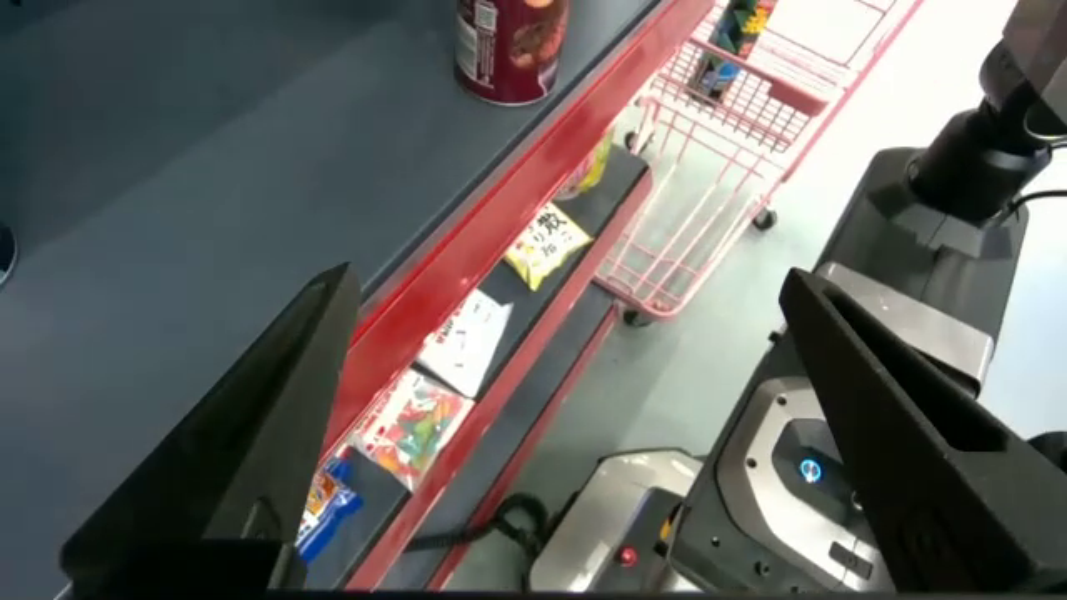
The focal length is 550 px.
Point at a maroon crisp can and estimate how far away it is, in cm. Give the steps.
Location: (509, 30)
Endpoints: (455, 52), (559, 52)
Size in pixels = 559 - 455 = 104 px
Real size ≈ 6.1 cm
Distance from the camera = focal length · real size / size in pixels = 550 · 6.1 / 104 = 32.3 cm
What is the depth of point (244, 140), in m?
0.302
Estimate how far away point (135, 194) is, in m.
0.278
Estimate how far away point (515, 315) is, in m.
0.728
